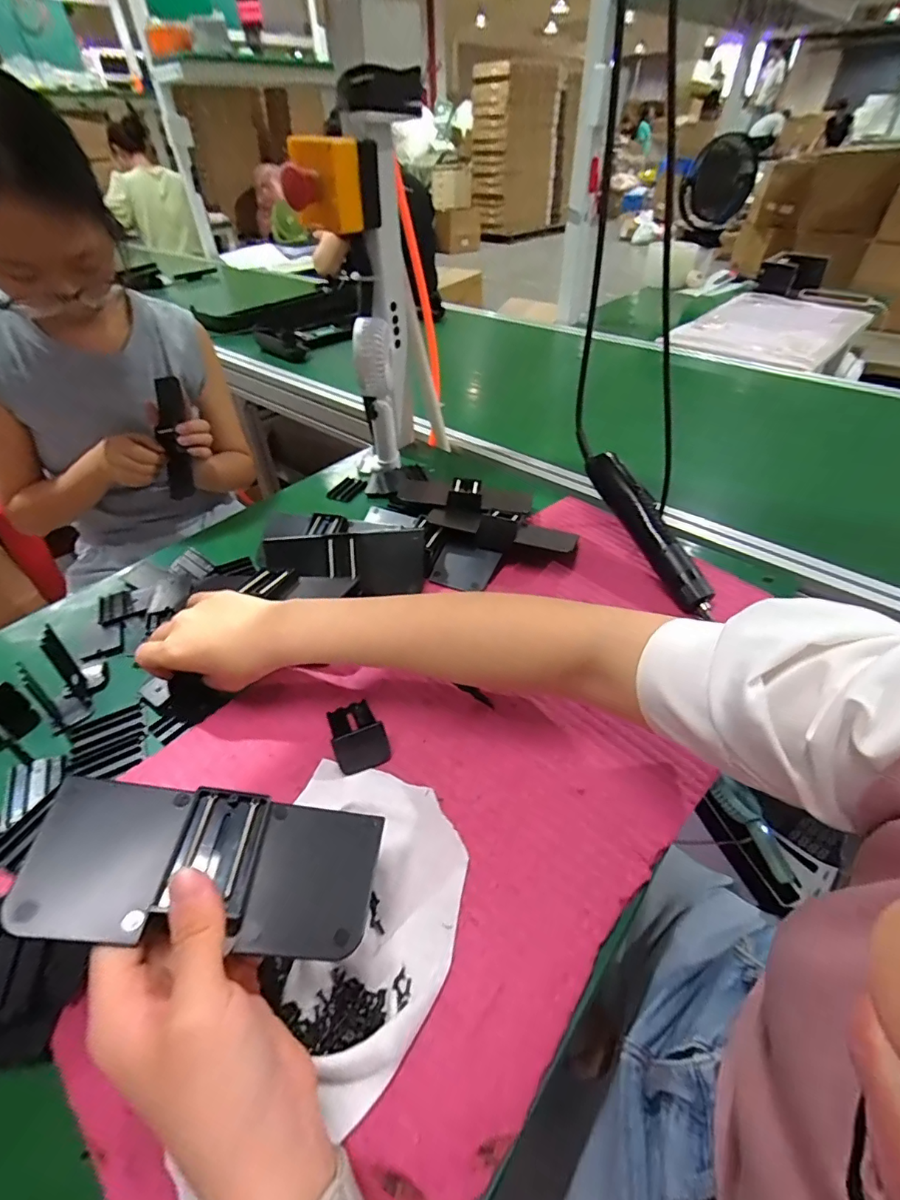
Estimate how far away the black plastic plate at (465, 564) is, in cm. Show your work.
Opposite edges: (435, 559), (495, 574)
Actual span across the line of sight: about 6.6 cm
Apparent span = sqrt((495 - 435)^2 + (574 - 559)^2) = 62 px
Focal length: about 500 px
Distance = focal length * actual span / apparent span = 500 * 6.6 / 62 = 53.2 cm
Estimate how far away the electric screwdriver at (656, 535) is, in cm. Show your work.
Opposite edges: (594, 455), (710, 617)
Actual span across the line of sight: about 20.9 cm
Apparent span = sqrt((710 - 594)^2 + (617 - 455)^2) = 199 px
Distance = focal length * actual span / apparent span = 500 * 20.9 / 199 = 52.5 cm
